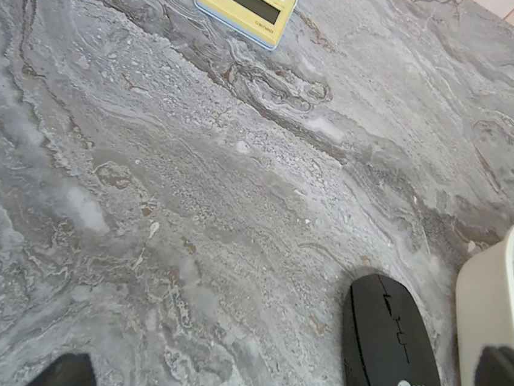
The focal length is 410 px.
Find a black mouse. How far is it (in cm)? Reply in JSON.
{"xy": [390, 365], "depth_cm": 24.1}
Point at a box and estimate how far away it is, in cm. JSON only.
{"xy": [482, 283], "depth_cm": 29.0}
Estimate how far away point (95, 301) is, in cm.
22.1
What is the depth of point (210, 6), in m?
0.349
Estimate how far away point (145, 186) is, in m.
0.262
